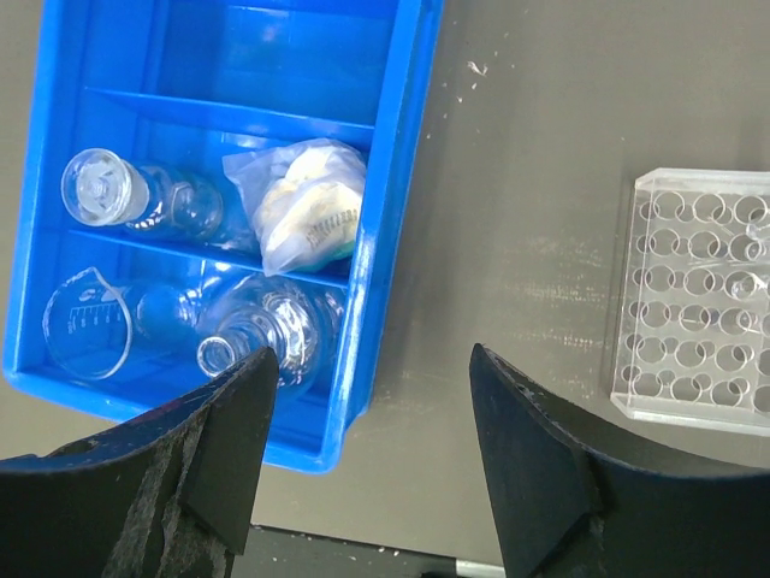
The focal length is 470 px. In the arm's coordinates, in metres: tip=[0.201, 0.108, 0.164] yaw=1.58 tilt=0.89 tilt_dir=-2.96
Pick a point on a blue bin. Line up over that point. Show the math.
Blue bin: pixel (181, 83)
Where the gripper would land: (424, 324)
Gap right in the image ≈ -0.169 m
Gap up in the image ≈ 0.163 m
Image right, in the arm's axes = (cos(yaw), sin(yaw)) = (cos(1.58), sin(1.58)) = (-0.009, 1.000)
Image up, in the arm's axes = (-sin(yaw), cos(yaw)) = (-1.000, -0.009)
Move = gap right · image right + gap up · image up = -0.169 · (-0.009, 1.000) + 0.163 · (-1.000, -0.009) = (-0.161, -0.170) m
Goal = tip + move = (0.201, 0.108) + (-0.161, -0.170) = (0.040, -0.062) m
Length of the move = √((-0.161)² + (-0.170)²) = 0.234 m
Lined up already (within 0.02 m)? 0.234 ≥ 0.02, so no
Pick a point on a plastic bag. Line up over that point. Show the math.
Plastic bag: pixel (301, 189)
Where the gripper would land: (424, 324)
Gap right in the image ≈ -0.065 m
Gap up in the image ≈ 0.078 m
Image right, in the arm's axes = (cos(yaw), sin(yaw)) = (cos(1.58), sin(1.58)) = (-0.009, 1.000)
Image up, in the arm's axes = (-sin(yaw), cos(yaw)) = (-1.000, -0.009)
Move = gap right · image right + gap up · image up = -0.065 · (-0.009, 1.000) + 0.078 · (-1.000, -0.009) = (-0.077, -0.066) m
Goal = tip + move = (0.201, 0.108) + (-0.077, -0.066) = (0.124, 0.042) m
Length of the move = √((-0.077)² + (-0.066)²) = 0.101 m
Lined up already (within 0.02 m)? 0.101 ≥ 0.02, so no
